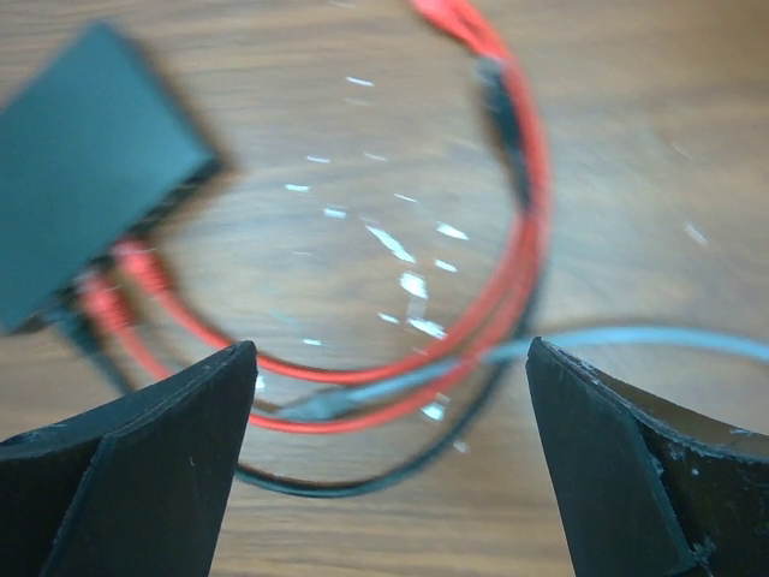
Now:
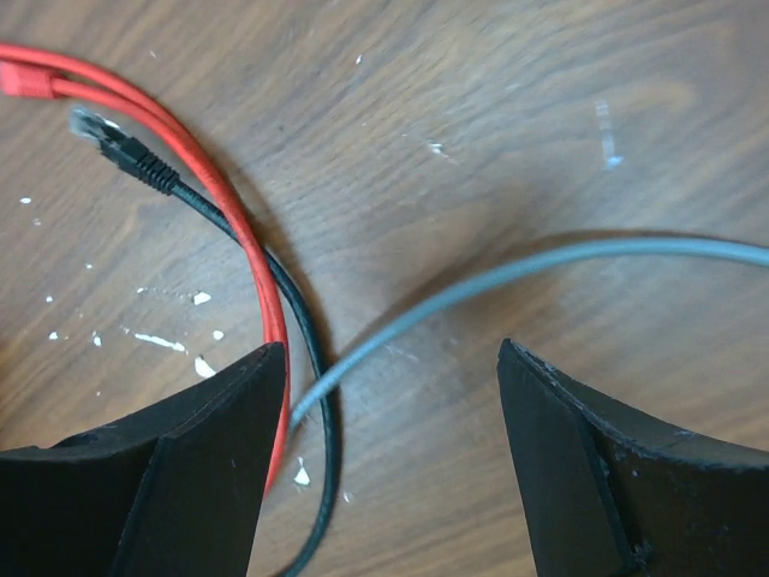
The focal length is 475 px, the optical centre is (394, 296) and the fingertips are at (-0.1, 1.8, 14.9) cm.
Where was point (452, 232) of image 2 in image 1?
[672, 293]
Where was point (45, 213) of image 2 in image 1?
[368, 100]
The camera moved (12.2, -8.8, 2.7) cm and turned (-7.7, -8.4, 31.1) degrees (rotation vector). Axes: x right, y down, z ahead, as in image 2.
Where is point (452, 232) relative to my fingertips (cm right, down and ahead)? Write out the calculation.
In image 1: (672, 293)
Lens distortion: small
Without the rotation = (672, 293) rotated by (7.7, 8.4, -31.1) degrees = (716, 44)
Disparity in x = 716 - 452 = 264 px
Pixels from centre = 716 - 394 = 322 px
Depth = (focal length * move right - pixels from centre * move ahead) / disparity = (475 * 12.2 - 322 * 2.7) / 264 = (5795 - 869.4) / 264 = 4925.6 / 264 = 18.7 cm
Right of the camera = (x - centre x) * depth / focal length = (452 - 394) * 18.7 / 475 = 2.3 cm
Down from the camera = (y - centre y) * depth / focal length = (232 - 296) * 18.7 / 475 = -2.5 cm
Offset = (right, down, depth) - fingertips = (2.3, -2.5, 18.7) - (-0.1, 1.8, 14.9) = (2.4, -4.3, 3.8) cm
Between the fingers? no
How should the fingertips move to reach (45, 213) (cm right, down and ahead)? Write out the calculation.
In image 1: (368, 100)
Lens distortion: small
Without the rotation = (368, 100) rotated by (7.7, 8.4, -31.1) degrees = (315, 53)
Disparity in x = 315 - 45 = 270 px
Pixels from centre = 315 - 394 = -79 px
Depth = (focal length * move right - pixels from centre * move ahead) / disparity = (475 * 12.2 - (-79) * 2.7) / 270 = (5795 - (-213.3)) / 270 = 6008.3 / 270 = 22.3 cm
Right of the camera ≈ -16.7 cm
Down from the camera ≈ -3.9 cm
Offset = (right, down, depth) - fingertips = (-16.7, -3.9, 22.3) - (-0.1, 1.8, 14.9) = (-16.6, -5.7, 7.4) cm
Between the fingers? no
